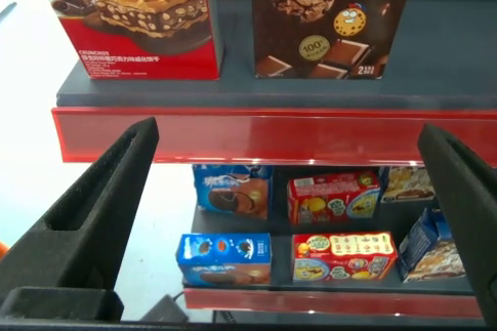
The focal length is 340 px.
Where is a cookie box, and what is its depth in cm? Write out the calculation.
Position in the image: (223, 259)
Endpoints: (177, 260), (270, 260)
Span in the image = 270 − 177 = 93 px
Actual span ≈ 13.2 cm
Depth = focal length × actual span ÷ span in the image = 340 × 13.2 ÷ 93 = 48.3 cm
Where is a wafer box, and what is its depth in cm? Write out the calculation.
Position in the image: (134, 9)
Endpoints: (60, 21), (216, 21)
Span in the image = 216 − 60 = 156 px
Actual span ≈ 10.1 cm
Depth = focal length × actual span ÷ span in the image = 340 × 10.1 ÷ 156 = 22.0 cm
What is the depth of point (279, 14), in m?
0.205
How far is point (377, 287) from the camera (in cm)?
51.5
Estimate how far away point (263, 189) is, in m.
0.570
